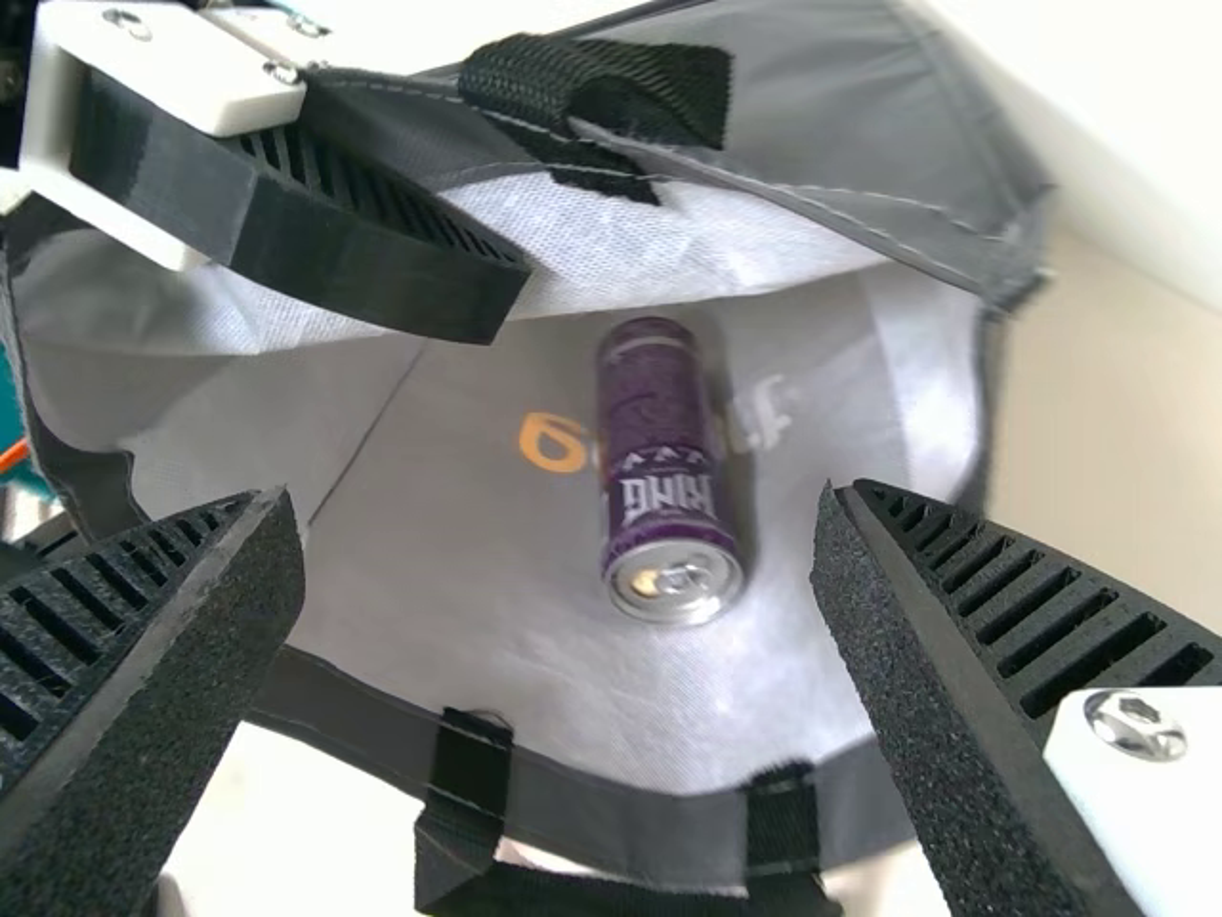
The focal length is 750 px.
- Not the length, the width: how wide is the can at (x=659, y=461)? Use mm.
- Approx. 49mm
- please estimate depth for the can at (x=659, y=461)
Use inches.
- Approx. 12.1in
